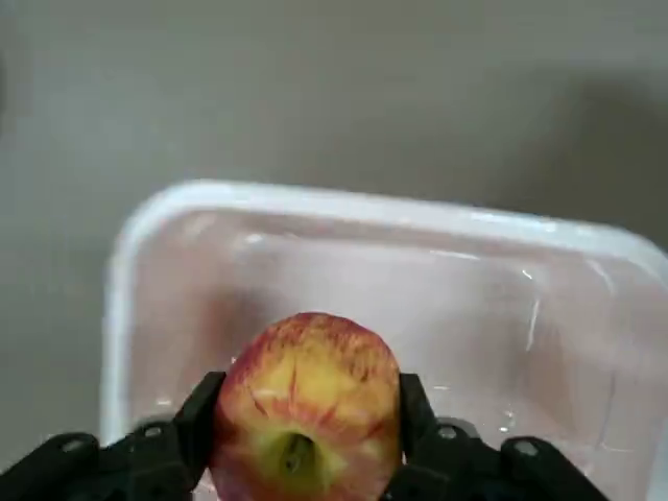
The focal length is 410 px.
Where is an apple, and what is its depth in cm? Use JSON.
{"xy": [307, 409], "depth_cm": 11.4}
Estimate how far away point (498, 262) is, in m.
0.357
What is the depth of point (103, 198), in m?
0.382
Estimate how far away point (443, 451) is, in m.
0.095
